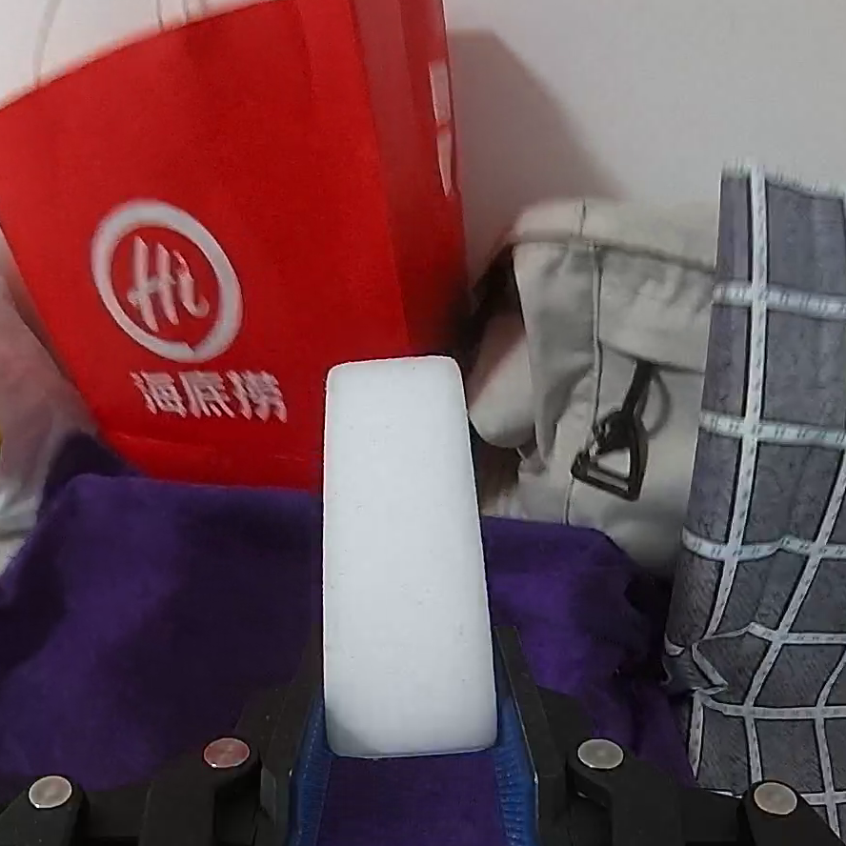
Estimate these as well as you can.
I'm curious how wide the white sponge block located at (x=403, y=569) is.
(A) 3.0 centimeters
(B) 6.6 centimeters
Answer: (A)
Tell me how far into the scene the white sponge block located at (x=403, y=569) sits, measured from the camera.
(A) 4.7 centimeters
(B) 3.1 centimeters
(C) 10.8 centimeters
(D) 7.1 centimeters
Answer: (C)
